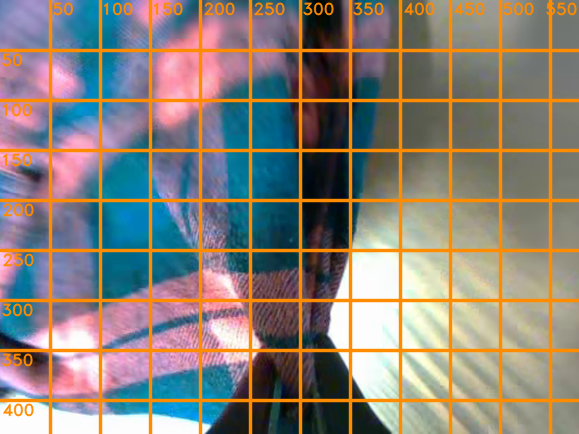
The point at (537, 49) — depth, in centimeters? 15.4cm
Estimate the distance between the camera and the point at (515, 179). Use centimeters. 16.2cm
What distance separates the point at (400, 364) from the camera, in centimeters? 18.0cm
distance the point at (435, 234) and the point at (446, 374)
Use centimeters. 6.5cm
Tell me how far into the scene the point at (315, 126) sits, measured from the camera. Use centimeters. 15.1cm
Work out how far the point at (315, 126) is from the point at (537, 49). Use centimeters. 9.4cm
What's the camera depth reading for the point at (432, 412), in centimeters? 18.0cm
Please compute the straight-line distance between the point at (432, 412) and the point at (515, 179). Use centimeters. 11.1cm
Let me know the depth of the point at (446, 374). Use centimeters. 17.7cm
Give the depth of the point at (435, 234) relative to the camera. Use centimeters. 17.0cm
